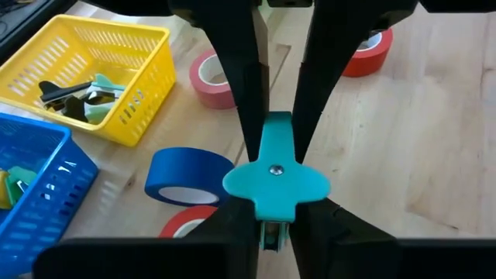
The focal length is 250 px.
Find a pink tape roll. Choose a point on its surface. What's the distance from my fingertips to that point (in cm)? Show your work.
Where the fingertips would meet: pixel (273, 185), depth ≈ 11.0 cm
Pink tape roll: pixel (214, 93), depth ≈ 22.7 cm
Forward = object depth - fingertip depth = 22.7 - 11.0 = 11.7 cm
Right of the fingertips ≈ -4.2 cm
Down from the fingertips ≈ -6.3 cm
Total distance = √(forward² + right² + down²) = √(11.7² + (-4.2)² + (-6.3)²) = 13.9 cm
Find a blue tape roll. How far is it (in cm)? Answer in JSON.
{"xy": [188, 170], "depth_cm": 15.5}
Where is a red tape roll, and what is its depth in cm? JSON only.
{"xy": [366, 63], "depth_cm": 22.6}
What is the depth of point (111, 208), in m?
0.213
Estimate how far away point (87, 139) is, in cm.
25.3
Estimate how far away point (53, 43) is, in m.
0.271
